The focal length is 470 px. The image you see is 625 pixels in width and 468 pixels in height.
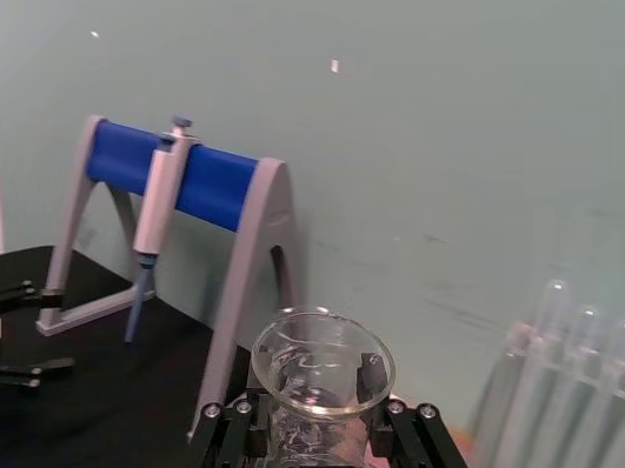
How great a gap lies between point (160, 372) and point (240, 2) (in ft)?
1.410

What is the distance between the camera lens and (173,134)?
1.452ft

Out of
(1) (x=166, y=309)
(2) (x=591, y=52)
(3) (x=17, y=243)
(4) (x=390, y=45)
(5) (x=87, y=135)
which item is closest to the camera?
(2) (x=591, y=52)

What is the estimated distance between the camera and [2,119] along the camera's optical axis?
35.43 inches

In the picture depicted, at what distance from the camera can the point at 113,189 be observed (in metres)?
0.602

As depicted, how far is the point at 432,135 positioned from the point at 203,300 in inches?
15.54

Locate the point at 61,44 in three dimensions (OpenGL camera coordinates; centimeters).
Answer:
(-40.6, 30.8, -72.4)

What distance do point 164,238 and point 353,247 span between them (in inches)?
7.58

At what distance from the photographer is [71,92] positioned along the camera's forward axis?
2.410 ft

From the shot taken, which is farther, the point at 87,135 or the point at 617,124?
the point at 87,135

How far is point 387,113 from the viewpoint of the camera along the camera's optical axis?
1.410ft

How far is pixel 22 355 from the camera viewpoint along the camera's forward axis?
0.529 m

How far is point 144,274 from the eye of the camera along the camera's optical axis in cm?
46.9

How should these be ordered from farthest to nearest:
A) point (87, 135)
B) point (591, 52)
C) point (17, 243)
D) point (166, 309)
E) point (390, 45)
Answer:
point (17, 243)
point (166, 309)
point (87, 135)
point (390, 45)
point (591, 52)

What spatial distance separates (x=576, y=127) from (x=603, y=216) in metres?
0.069

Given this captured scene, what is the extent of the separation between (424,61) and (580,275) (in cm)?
21.6

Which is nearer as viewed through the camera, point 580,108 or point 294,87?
point 580,108

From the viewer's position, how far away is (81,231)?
0.800 metres

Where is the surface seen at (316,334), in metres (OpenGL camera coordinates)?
(0.001, -0.036, -0.165)

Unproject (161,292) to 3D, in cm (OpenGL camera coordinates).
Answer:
(-22.9, -8.9, -69.9)

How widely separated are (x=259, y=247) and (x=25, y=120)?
2.287 ft

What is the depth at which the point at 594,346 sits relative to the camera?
0.359m

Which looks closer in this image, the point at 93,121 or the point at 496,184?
the point at 496,184
